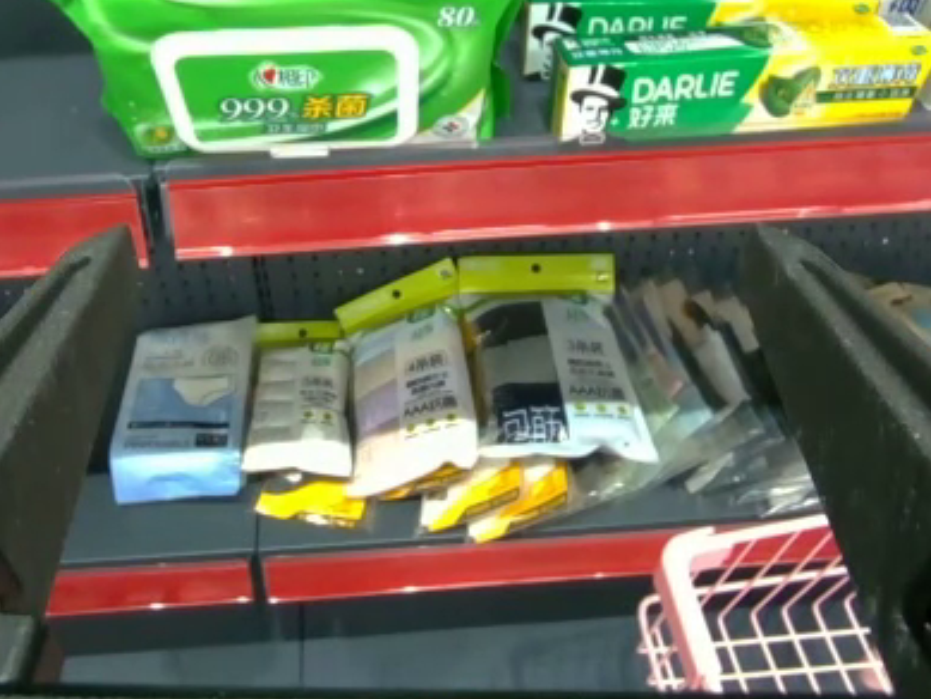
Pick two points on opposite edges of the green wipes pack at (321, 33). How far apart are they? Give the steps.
Actual size ≈ 17.9 cm
Opposite edges: (93, 47), (511, 22)
Size in pixels = sqrt((511 - 93)^2 + (47 - 22)^2) = 419 px
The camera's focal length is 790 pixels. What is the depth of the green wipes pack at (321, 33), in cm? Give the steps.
Depth = focal length * actual size / size in pixels = 790 * 17.9 / 419 = 33.7 cm
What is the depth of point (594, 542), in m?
0.691
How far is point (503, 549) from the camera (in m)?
0.689
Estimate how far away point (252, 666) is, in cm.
97.5
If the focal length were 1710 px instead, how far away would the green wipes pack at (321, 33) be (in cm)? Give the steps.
Depth = focal length * actual size / size in pixels = 1710 * 17.9 / 419 = 73.1 cm
